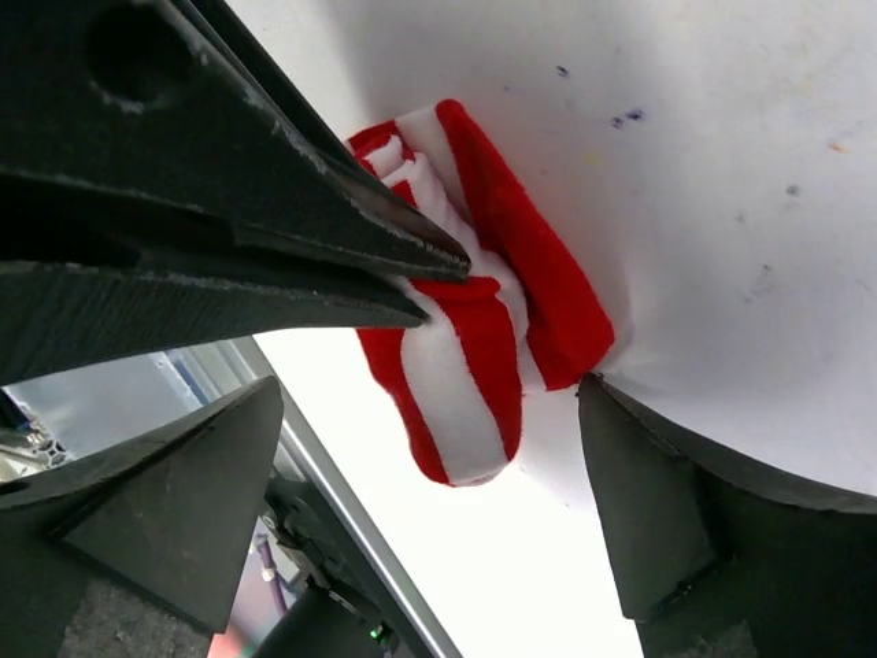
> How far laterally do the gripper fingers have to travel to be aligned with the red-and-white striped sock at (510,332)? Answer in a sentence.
The sideways correction needed to align the end effector with the red-and-white striped sock at (510,332) is 1.9 centimeters right.
